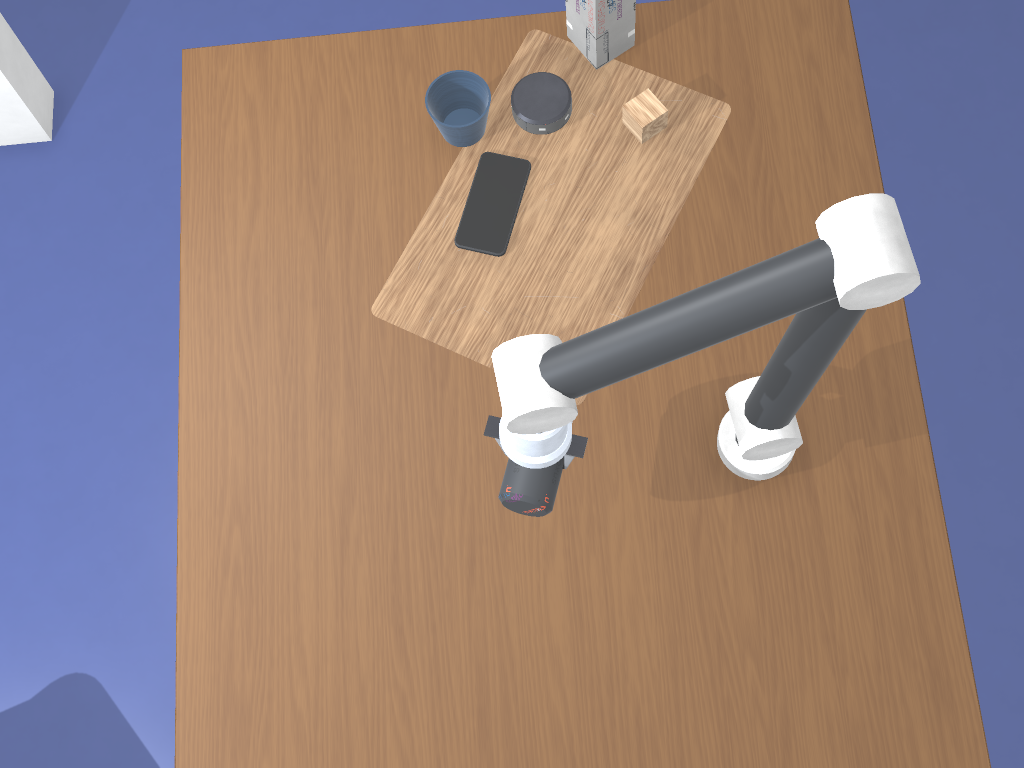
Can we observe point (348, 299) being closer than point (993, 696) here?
Yes

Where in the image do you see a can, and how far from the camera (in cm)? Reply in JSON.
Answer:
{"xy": [541, 103], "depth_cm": 196.9}

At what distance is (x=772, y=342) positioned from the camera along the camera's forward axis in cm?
186.2

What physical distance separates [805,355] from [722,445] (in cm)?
33.2

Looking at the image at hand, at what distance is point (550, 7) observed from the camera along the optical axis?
2.910 metres

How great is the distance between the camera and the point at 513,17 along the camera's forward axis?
2.062m

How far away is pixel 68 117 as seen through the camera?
289.4cm

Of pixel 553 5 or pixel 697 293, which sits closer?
pixel 697 293

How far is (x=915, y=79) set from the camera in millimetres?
2797

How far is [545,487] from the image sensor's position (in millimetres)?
1661

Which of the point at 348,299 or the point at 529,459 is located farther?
the point at 348,299

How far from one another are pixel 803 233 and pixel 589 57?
1.308 feet

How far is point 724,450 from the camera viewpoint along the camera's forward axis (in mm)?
1780

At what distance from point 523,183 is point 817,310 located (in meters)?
0.669

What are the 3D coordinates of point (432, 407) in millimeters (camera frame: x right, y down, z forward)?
(-104, 31, 1861)

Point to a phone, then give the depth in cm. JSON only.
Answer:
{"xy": [492, 204], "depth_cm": 194.9}

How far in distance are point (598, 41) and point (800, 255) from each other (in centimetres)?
75.0

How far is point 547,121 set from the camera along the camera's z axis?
6.431 feet

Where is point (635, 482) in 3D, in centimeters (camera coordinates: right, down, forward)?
(15.8, 12.6, 180.8)
